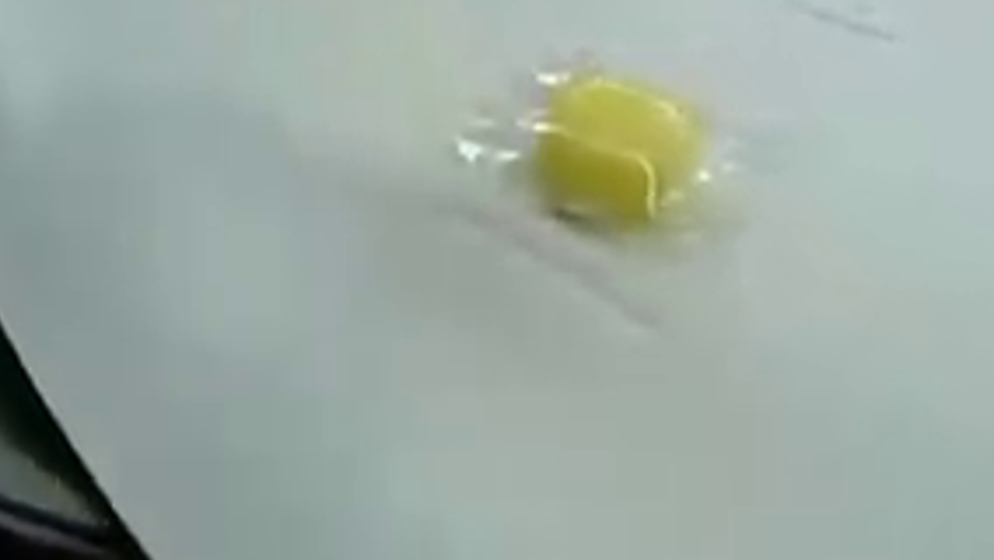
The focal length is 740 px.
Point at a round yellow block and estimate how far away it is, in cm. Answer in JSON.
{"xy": [617, 145], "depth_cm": 31.6}
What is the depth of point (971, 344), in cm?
27.7
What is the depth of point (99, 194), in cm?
36.5
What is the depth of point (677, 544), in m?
0.222
